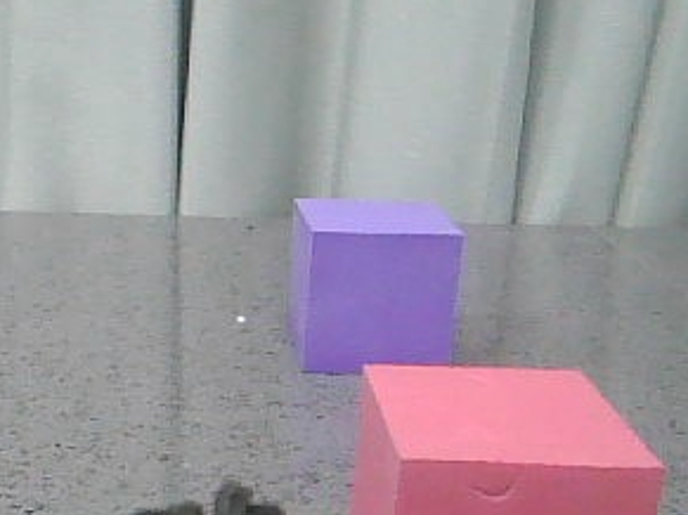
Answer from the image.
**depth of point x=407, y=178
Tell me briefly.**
Relative to the camera, point x=407, y=178 sits at a depth of 29.0 inches.

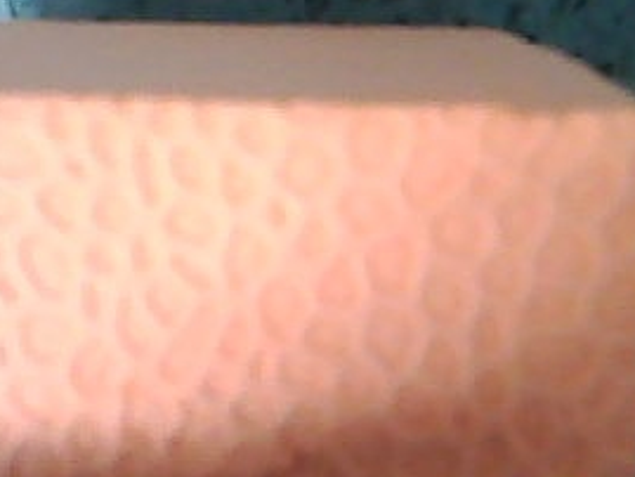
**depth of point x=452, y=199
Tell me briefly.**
Relative to the camera, point x=452, y=199 sits at a depth of 2.8 inches.

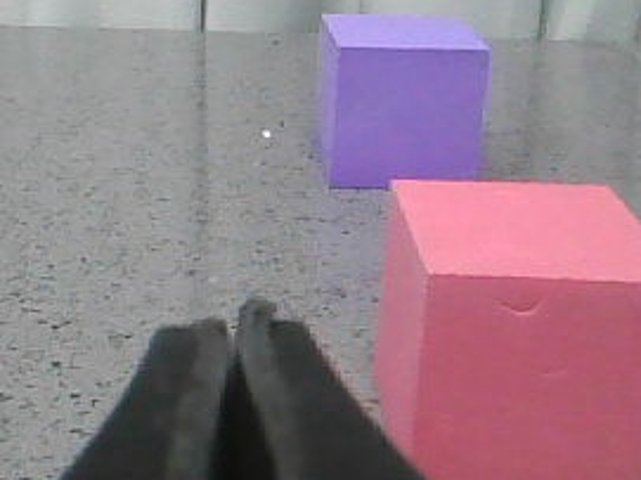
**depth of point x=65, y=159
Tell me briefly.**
Relative to the camera, point x=65, y=159 sits at a depth of 19.3 inches.

